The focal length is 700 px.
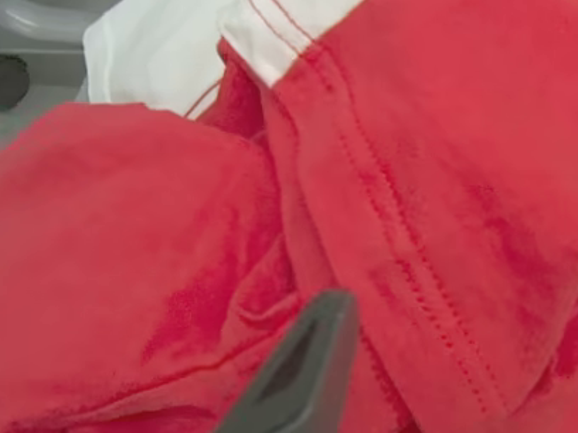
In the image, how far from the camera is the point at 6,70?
2.618 feet

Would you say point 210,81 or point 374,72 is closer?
point 374,72

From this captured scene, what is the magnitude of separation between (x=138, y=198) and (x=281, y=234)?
0.04m

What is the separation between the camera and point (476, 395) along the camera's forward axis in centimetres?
13.4

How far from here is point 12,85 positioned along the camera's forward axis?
81.0cm

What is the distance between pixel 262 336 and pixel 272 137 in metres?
0.05

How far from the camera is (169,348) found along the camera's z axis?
16.4 cm

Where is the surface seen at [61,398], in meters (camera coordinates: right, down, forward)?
(-0.049, 0.041, 0.168)

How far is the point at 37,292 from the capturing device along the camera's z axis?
0.19 m

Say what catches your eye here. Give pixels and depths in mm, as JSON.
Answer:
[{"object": "garment", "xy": [445, 143], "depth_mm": 143}]

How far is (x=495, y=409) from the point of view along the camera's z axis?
134mm

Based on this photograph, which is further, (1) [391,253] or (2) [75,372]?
(2) [75,372]

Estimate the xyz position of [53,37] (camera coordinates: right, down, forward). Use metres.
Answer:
(-0.219, -0.172, 0.757)

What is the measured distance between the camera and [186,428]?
17.7 centimetres

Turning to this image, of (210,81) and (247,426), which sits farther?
(210,81)

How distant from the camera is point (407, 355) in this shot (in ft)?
0.44

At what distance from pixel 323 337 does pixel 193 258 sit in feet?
0.27

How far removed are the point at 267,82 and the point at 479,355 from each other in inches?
3.42
